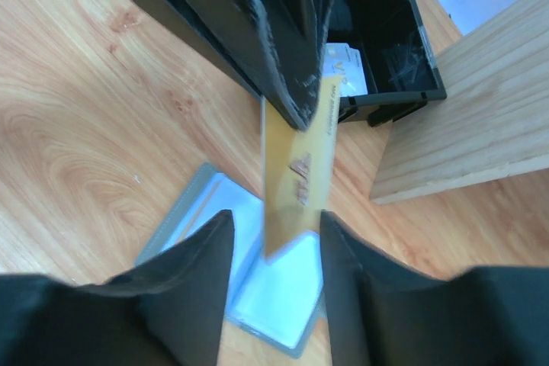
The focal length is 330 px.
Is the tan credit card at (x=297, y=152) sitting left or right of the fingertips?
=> Right.
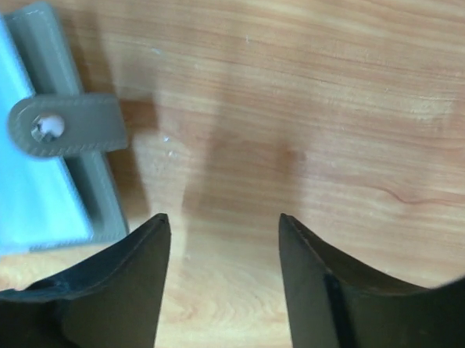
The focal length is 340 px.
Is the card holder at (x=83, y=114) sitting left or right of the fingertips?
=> Left.
